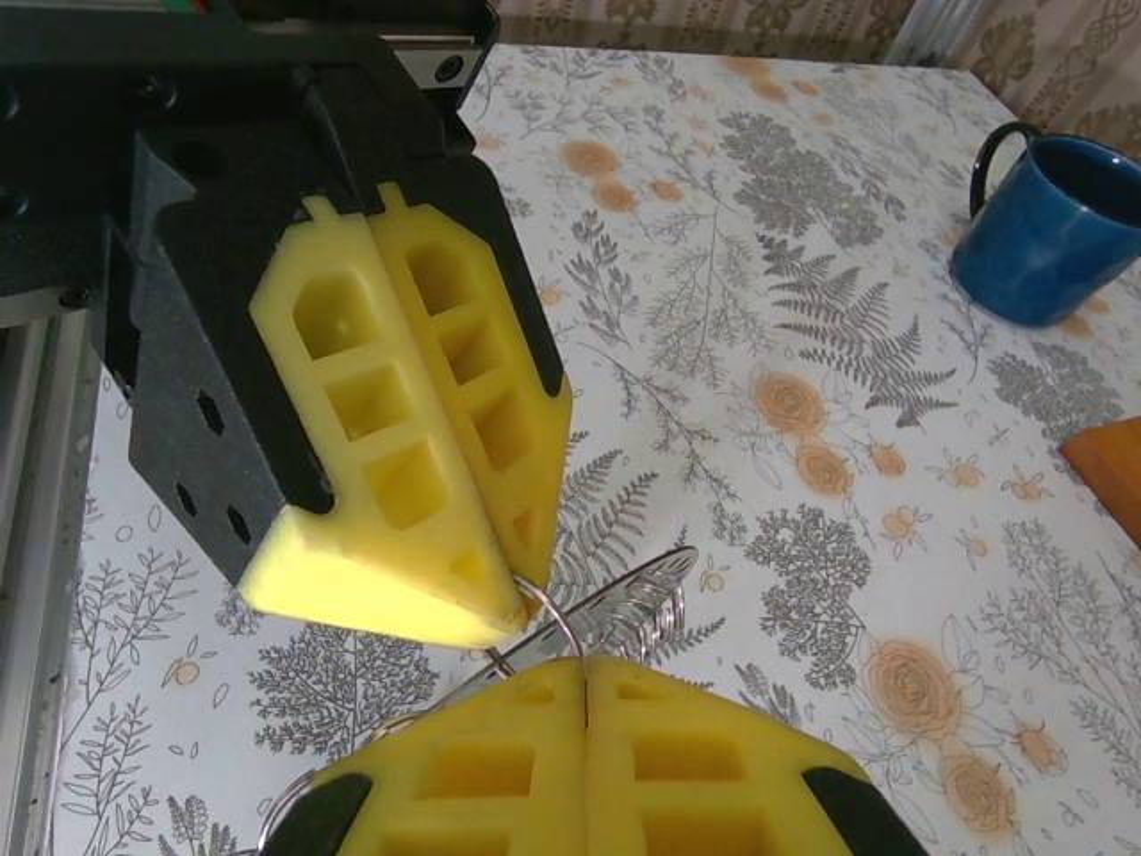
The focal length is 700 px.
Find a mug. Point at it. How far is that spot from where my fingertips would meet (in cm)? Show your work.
Where the fingertips would meet: pixel (584, 692), depth ~ 9.3 cm
Mug: pixel (1056, 232), depth ~ 38.8 cm
Ahead = object depth - fingertip depth = 38.8 - 9.3 = 29.5 cm
Right of the fingertips ~ 27.0 cm
Down from the fingertips ~ -14.5 cm
Distance = sqrt(ahead**2 + right**2 + down**2) = sqrt(29.5**2 + 27.0**2 + (-14.5)**2) = 42.5 cm
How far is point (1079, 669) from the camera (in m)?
0.31
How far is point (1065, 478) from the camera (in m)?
0.37
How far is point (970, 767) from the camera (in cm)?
27.1
